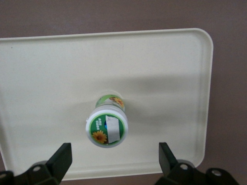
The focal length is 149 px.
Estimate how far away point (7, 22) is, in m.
0.23
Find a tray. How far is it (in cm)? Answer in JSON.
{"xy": [46, 69], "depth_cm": 24.9}
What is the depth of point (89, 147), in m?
0.29
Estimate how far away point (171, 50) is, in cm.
25.1
